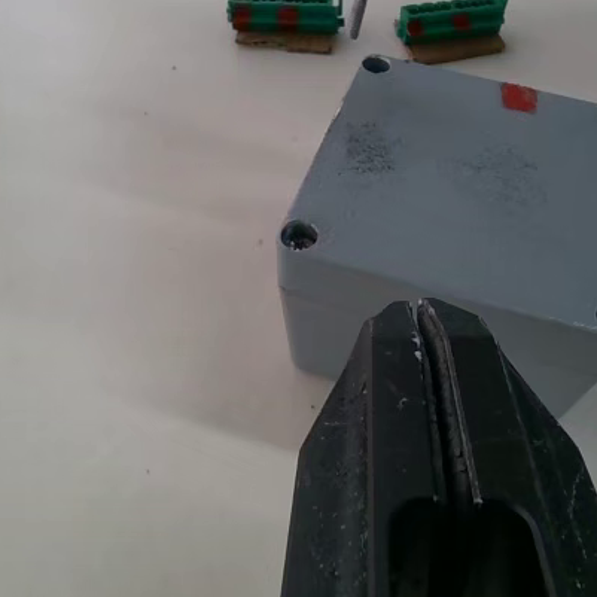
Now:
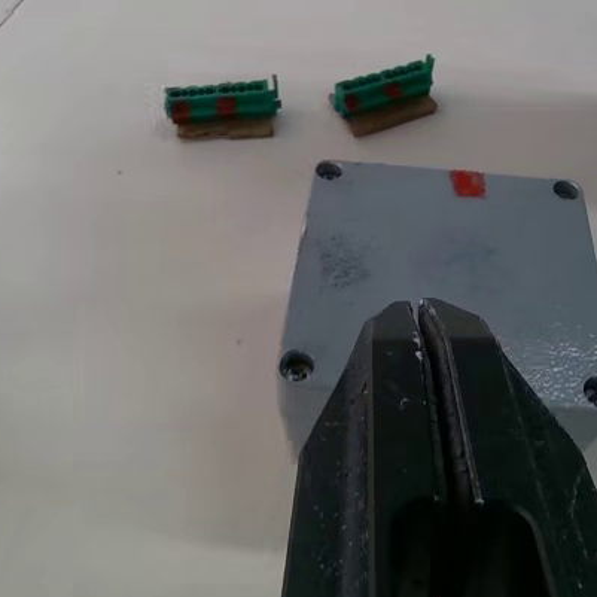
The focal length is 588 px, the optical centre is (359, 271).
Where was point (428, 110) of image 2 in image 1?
[494, 49]
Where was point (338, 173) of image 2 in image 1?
[385, 68]
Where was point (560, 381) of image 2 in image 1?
[578, 297]
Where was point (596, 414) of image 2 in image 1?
out of view
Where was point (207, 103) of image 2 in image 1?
[269, 10]
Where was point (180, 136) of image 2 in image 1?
[238, 42]
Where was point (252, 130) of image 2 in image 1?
[311, 45]
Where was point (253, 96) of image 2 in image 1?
[316, 8]
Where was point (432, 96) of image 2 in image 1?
[501, 35]
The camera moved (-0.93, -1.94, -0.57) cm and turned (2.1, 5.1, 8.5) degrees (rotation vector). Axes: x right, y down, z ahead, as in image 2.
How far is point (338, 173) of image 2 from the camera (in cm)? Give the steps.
In image 1: (385, 68)
Lens distortion: small
Corrected for the turn = (385, 68) rotated by (-2.1, -5.1, -8.5) degrees = (304, 94)
Shift in y = 94 - 173 = -79 px
Pixels from centre = 94 - 271 = -177 px
Depth = (focal length * move down - pixels from centre * move ahead) / shift = (588 * (-1.94) - (-177) * (-0.57)) / (-79) = (-1140.72 - 100.89) / (-79) = -1241.61 / (-79) = 15.7 cm
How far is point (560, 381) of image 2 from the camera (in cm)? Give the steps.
In image 1: (578, 297)
Lens distortion: small
Corrected for the turn = (578, 297) rotated by (-2.1, -5.1, -8.5) degrees = (524, 290)
Shift in y = 290 - 381 = -91 px
Pixels from centre = 290 - 271 = 19 px
Depth = (focal length * move down - pixels from centre * move ahead) / shift = (588 * (-1.94) - 19 * (-0.57)) / (-91) = (-1140.72 - (-10.83)) / (-91) = -1129.89 / (-91) = 12.4 cm
